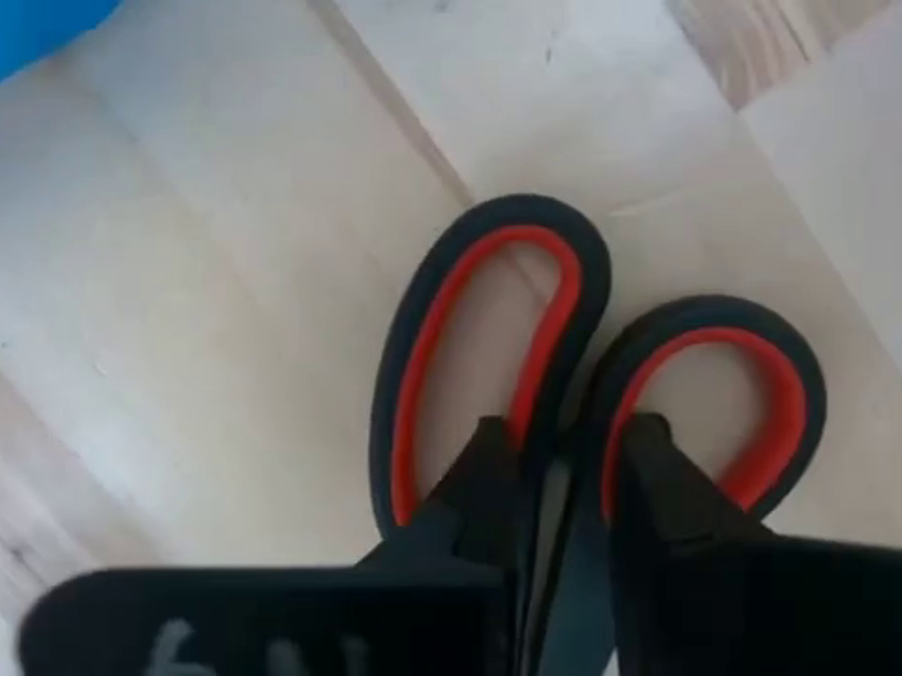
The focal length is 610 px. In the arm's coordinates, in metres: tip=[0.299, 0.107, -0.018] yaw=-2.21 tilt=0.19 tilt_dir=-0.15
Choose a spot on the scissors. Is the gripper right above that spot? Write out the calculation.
Scissors: pixel (491, 322)
Going straight down, the gripper lands at: (535, 445)
Offset right in the picture ~ -0.008 m
Offset up in the picture ~ 0.024 m
Picture right, in the arm's axes = (cos(yaw), sin(yaw)) = (cos(-2.21), sin(-2.21)) = (-0.597, -0.803)
Picture up, in the arm's axes = (-sin(yaw), cos(yaw)) = (0.803, -0.597)
Move = offset right * picture right + offset up * picture up = -0.008 * (-0.597, -0.803) + 0.024 * (0.803, -0.597) = (0.024, -0.008) m
New position = tip + move = (0.299, 0.107) + (0.024, -0.008) = (0.323, 0.099) m
Distance to move = sqrt(0.024**2 + (-0.008)**2) = 0.025 m
Lined up (within 0.02 m)? 0.025 >= 0.02, so no
